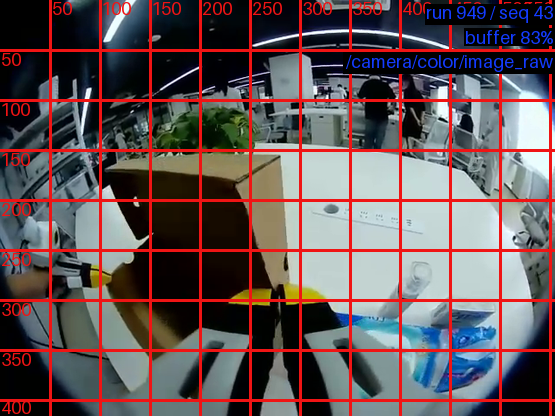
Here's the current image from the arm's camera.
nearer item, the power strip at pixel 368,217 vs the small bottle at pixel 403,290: the small bottle
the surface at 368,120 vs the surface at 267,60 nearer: the surface at 368,120
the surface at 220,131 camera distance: 55cm
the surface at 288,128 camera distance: 428cm
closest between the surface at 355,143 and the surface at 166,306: the surface at 166,306
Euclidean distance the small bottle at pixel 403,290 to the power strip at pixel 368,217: 28cm
